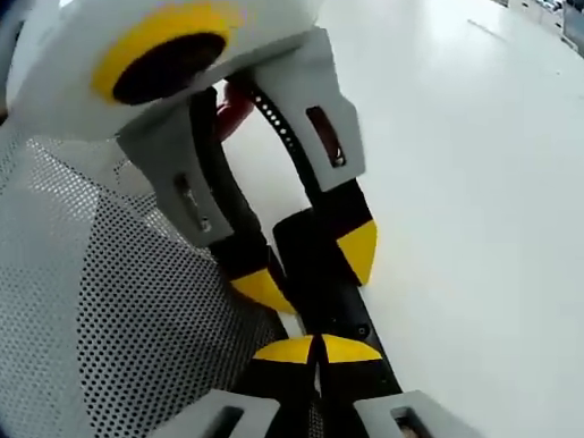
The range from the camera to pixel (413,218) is 15cm.
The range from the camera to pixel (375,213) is 16cm.
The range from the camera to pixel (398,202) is 16cm.
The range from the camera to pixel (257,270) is 12cm.
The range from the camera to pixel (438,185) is 15cm.
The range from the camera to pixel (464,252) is 13cm.
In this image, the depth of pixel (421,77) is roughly 21cm.
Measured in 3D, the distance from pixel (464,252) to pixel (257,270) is 13cm.
